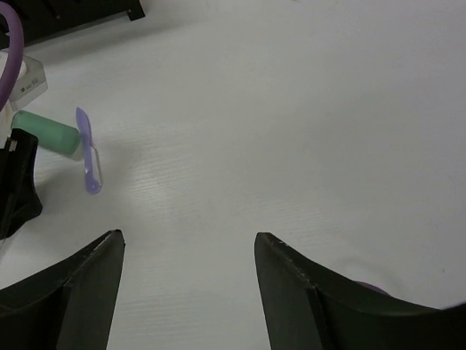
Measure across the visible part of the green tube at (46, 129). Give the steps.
Real span ≈ 3.1 cm
Opposite edges: (41, 146), (50, 119)
Span in pixels = sqrt((50 - 41)^2 + (146 - 119)^2) = 28 px
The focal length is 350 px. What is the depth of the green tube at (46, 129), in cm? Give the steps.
Distance = focal length * real span / span in pixels = 350 * 3.1 / 28 = 38.8 cm
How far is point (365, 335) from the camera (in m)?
0.054
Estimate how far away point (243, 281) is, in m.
0.340
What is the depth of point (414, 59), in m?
0.359
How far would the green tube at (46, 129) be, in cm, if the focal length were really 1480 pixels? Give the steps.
Distance = focal length * real span / span in pixels = 1480 * 3.1 / 28 = 163.9 cm
